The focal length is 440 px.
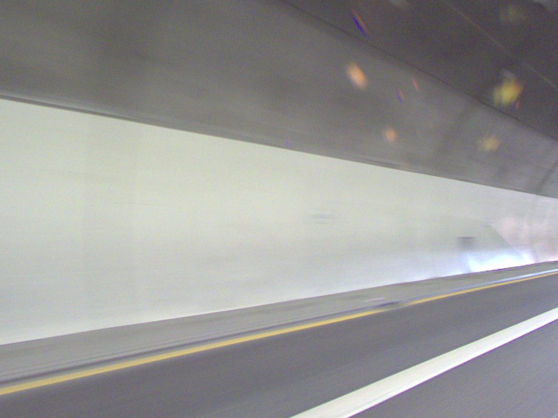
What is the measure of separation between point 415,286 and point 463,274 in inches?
148

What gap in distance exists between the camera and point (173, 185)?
23.6ft

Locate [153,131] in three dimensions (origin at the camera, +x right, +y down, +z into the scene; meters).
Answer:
(-1.98, -1.16, 6.70)

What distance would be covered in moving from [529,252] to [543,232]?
263cm

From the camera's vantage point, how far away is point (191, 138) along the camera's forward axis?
23.8ft

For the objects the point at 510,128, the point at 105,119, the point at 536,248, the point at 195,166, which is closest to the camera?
the point at 105,119

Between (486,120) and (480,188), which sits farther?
(480,188)

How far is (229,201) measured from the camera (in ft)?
26.5

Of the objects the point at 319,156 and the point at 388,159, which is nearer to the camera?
the point at 319,156

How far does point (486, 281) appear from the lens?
12534 millimetres

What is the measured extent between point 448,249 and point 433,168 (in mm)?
2769

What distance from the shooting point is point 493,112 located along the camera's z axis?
541 inches

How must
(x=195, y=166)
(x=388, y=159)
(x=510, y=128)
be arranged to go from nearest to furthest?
(x=195, y=166) → (x=388, y=159) → (x=510, y=128)

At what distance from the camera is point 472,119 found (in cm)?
1328

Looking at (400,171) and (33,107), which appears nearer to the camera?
(33,107)

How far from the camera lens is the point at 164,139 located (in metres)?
6.88

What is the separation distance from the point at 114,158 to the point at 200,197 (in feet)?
5.64

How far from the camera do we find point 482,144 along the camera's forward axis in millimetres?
14709

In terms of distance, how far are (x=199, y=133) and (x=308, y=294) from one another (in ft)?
13.3

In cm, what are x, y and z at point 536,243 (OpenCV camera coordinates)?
(1139, 153, 2095)

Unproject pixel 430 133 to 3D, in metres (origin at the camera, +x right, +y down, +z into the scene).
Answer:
(3.99, -1.93, 12.35)

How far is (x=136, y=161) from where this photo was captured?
6633mm

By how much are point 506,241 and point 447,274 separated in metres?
5.69
